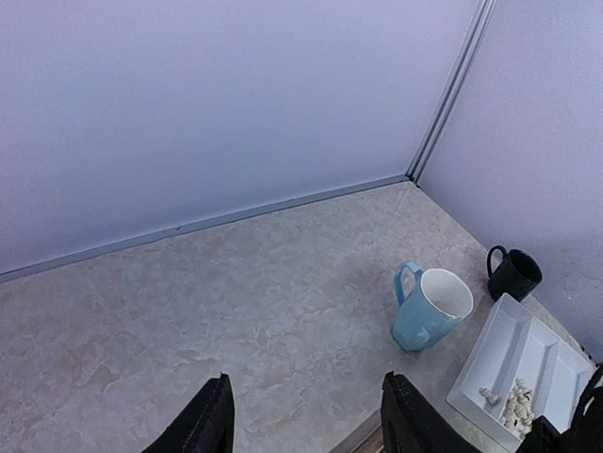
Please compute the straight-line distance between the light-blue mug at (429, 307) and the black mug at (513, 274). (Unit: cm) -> 27.7
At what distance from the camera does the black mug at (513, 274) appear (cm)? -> 52.7
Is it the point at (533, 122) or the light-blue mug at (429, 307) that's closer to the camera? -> light-blue mug at (429, 307)
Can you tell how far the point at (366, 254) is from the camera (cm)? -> 58.7
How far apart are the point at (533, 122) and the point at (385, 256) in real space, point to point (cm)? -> 46.5
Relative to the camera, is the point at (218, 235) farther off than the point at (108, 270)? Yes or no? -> Yes
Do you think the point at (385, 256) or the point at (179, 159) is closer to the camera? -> point at (179, 159)
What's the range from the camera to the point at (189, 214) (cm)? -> 54.8
